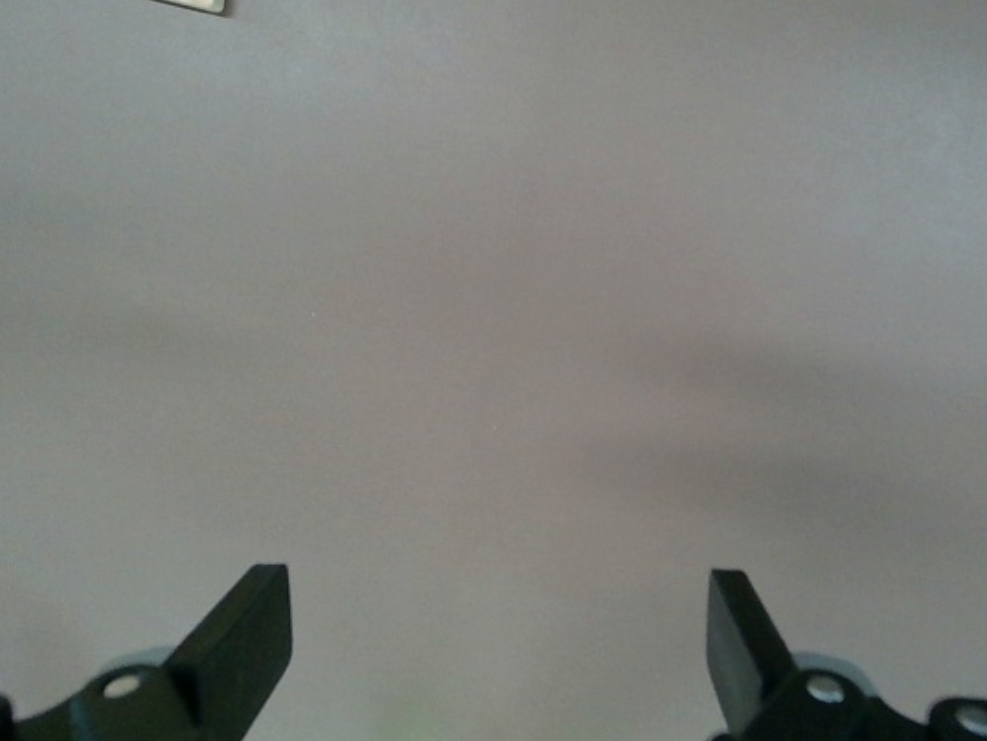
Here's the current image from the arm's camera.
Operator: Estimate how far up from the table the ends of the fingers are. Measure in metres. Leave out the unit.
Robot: 0.396
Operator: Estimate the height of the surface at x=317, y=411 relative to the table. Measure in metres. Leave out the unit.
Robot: 0.000
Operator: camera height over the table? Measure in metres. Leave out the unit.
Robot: 0.542
